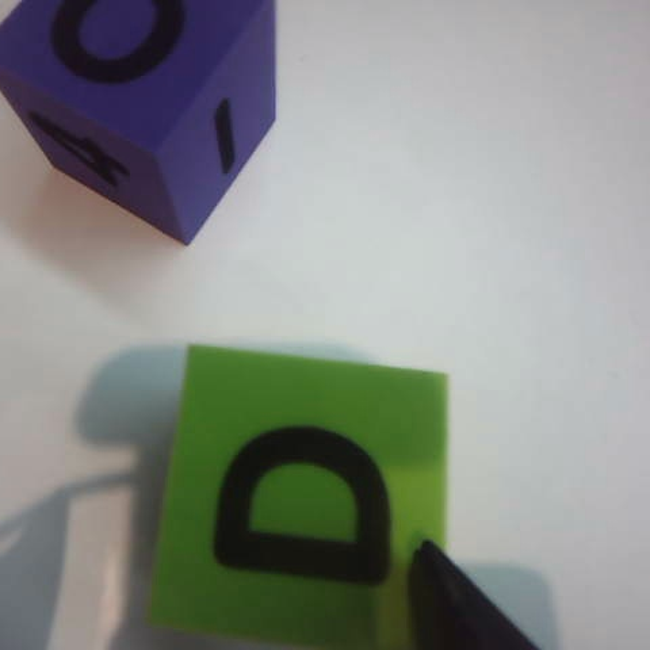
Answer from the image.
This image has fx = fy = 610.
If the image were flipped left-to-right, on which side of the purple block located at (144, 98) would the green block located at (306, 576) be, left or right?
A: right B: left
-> B
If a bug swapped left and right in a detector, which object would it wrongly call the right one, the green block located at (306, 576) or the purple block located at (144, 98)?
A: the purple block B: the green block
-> A
